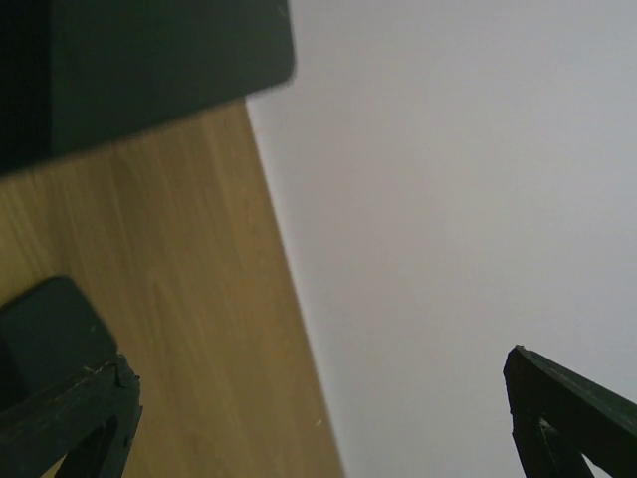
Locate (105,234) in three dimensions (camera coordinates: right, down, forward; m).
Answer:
(-0.160, -0.004, 0.287)

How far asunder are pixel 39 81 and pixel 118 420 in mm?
78

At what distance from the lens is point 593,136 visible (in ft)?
1.323

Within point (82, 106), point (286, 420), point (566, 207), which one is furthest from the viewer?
point (286, 420)

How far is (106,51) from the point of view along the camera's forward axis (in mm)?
98

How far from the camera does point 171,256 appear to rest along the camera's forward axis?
344 mm

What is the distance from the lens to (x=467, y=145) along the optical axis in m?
0.450

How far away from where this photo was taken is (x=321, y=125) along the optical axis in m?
0.508

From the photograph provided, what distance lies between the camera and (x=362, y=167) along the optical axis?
50.2 cm

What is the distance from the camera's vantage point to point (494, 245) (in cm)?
46.6

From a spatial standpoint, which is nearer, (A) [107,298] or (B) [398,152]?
(A) [107,298]

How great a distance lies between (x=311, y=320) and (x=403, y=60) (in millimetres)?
371

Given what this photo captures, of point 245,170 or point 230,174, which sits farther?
point 245,170

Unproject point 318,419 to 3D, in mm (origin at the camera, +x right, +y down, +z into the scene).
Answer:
(-2, 250, 541)

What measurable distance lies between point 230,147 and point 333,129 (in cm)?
13.7

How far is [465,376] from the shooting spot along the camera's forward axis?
20.43 inches

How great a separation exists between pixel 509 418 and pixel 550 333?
0.444 feet

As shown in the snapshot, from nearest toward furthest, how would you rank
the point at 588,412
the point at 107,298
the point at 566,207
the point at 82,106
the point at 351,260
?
the point at 588,412, the point at 82,106, the point at 107,298, the point at 566,207, the point at 351,260

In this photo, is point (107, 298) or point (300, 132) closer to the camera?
point (107, 298)

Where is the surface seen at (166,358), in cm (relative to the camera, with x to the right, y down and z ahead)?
(-12.7, 9.7, 32.0)

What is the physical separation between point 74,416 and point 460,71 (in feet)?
1.548

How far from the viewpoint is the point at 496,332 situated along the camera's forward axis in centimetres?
49.0

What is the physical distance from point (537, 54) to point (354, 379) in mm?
475
